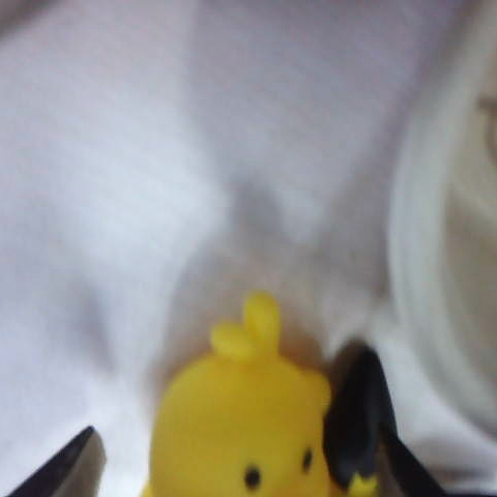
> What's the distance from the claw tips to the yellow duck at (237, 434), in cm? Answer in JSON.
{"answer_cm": 1.3}
